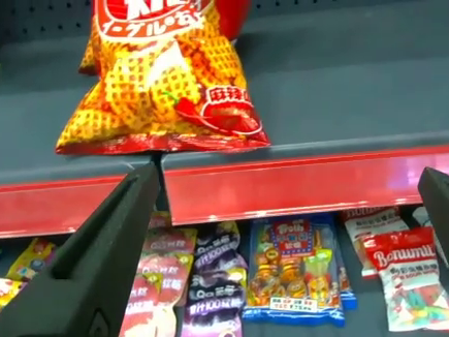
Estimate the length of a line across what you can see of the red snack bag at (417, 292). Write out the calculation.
Real size ≈ 16.0 cm
Opposite edges: (399, 232), (428, 328)
Size in the image = √((428 - 399)² + (328 - 232)²) = 100 px
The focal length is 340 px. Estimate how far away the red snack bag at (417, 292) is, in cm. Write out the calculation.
Distance from the camera = focal length × real size / size in the image = 340 × 16.0 / 100 = 54.4 cm
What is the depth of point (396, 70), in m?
0.302
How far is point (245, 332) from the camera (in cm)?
52.8
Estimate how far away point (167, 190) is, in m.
0.233
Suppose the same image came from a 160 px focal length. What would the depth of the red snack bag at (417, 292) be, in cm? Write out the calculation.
Distance from the camera = focal length × real size / size in the image = 160 × 16.0 / 100 = 25.6 cm
